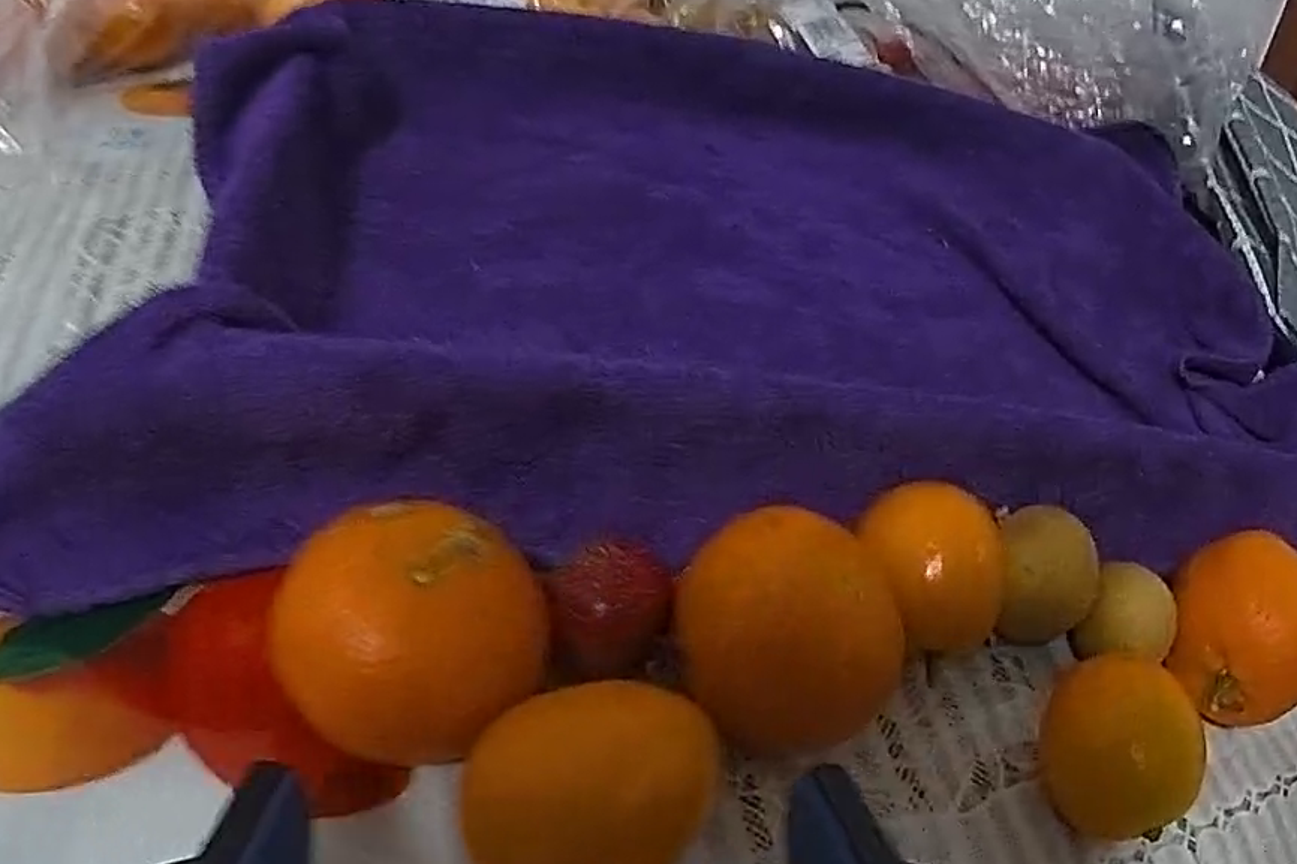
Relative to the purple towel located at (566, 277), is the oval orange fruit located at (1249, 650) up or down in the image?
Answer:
Down.
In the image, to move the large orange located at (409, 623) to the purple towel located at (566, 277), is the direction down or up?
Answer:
Up.
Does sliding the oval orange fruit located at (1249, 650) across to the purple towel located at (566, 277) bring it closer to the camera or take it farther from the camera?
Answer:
Farther.
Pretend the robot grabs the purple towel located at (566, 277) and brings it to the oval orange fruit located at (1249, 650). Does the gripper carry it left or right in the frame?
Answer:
Right.
